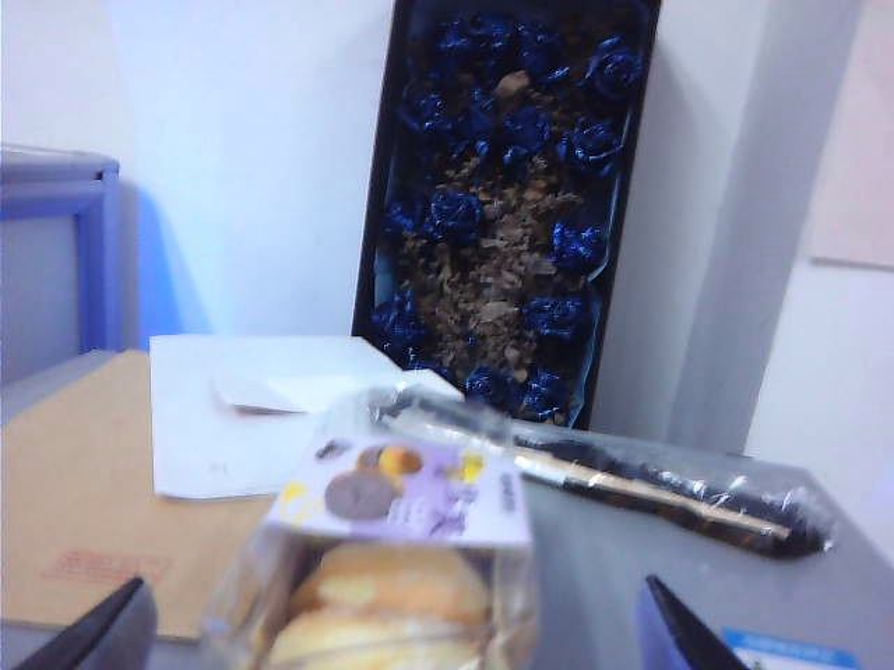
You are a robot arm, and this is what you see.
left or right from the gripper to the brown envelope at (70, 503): Left
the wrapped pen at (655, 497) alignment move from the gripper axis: Right by 98 millimetres / down by 135 millimetres
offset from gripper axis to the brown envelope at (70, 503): Left by 138 millimetres / down by 98 millimetres
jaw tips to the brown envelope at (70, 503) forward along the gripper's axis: 106 millimetres
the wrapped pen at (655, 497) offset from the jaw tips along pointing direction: 149 millimetres
